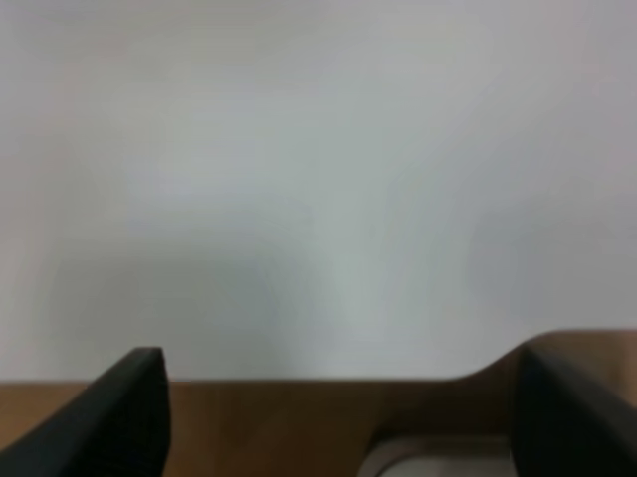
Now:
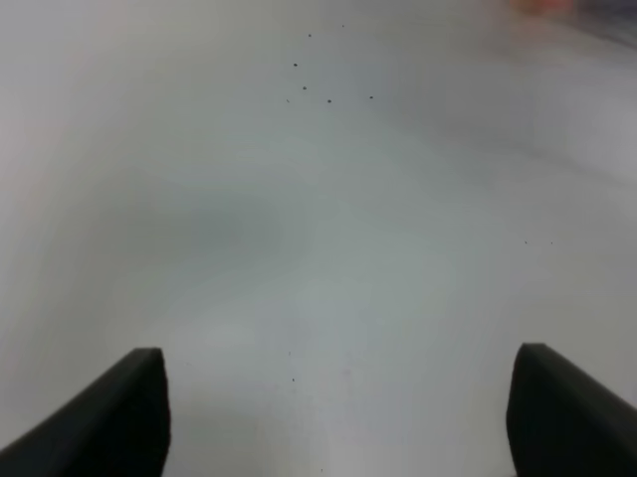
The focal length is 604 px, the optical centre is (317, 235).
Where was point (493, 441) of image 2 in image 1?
[525, 317]
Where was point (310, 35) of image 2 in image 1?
out of view
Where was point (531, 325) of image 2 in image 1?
[588, 179]
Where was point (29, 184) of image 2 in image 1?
out of view
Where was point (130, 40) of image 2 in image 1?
out of view
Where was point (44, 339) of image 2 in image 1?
out of view
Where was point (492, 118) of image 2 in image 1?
out of view
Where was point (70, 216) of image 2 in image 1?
out of view
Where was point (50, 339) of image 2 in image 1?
out of view
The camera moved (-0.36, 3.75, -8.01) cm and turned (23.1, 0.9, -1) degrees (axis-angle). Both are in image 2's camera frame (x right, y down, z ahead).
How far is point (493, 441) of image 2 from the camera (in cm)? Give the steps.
Same point in image 1: (525, 317)
Lens distortion: small
With the camera's turn undone = (525, 317) rotated by (-23.1, -0.9, 1) degrees = (542, 599)
Parallax in y = 599 − 441 = 158 px
Pixels from centre = 599 − 235 = 364 px
Depth = (focal length × move down − pixels from centre × move ahead) / parallax = (604 × 3.75 − 364 × (-8.01)) / 158 = (2265 − (-2915.64)) / 158 = 5180.64 / 158 = 32.8 cm
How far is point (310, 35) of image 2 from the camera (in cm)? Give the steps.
Same point in image 1: out of view, so can't triangulate
Estimated depth ≈ 37.3 cm
